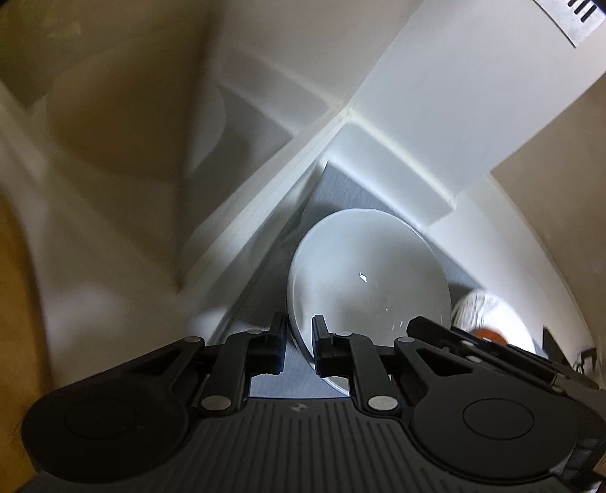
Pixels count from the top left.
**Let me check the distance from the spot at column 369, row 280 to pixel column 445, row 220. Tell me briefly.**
roughly 21.7 cm

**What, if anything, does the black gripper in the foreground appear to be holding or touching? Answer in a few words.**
The rim of a white dish

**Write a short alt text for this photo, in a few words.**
Black robot gripper at a glossy white dish

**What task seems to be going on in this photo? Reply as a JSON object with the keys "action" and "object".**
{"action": "grasping or placing", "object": "white dish"}

